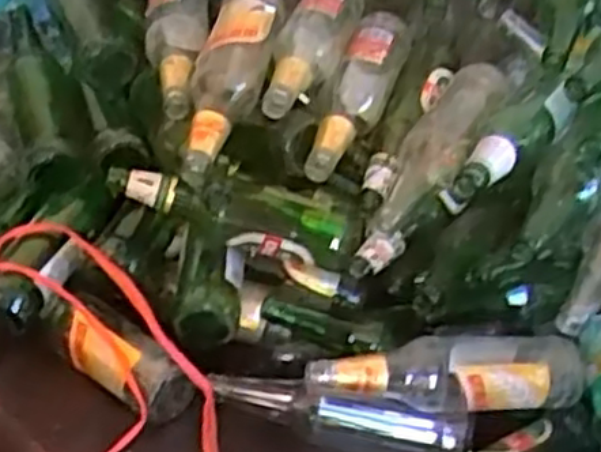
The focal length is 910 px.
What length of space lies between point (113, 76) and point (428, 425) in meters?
0.508

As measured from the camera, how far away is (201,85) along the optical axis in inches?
35.12

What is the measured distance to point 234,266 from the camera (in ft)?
3.074

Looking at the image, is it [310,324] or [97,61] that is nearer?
[310,324]

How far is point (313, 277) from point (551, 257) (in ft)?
0.818

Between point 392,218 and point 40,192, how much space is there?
39.2 cm

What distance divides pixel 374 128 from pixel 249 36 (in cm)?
17.5

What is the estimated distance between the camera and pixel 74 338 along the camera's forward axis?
924mm

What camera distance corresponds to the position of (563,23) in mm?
1024

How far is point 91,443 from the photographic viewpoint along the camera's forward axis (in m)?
0.917

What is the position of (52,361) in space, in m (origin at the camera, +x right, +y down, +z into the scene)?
(-0.256, 0.139, 0.941)

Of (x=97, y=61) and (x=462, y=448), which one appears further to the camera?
(x=97, y=61)

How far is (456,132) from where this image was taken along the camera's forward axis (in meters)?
0.969

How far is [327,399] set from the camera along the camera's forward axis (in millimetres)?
903

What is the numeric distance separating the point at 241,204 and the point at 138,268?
132mm

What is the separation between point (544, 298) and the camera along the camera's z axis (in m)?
0.933

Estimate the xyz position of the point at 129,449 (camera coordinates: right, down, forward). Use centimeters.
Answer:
(-16.2, 21.3, 86.9)

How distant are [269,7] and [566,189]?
0.352 m

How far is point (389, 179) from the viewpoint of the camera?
0.923 metres

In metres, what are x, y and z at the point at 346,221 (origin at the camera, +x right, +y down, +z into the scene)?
(0.047, -0.005, 0.936)

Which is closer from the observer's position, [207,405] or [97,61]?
[207,405]
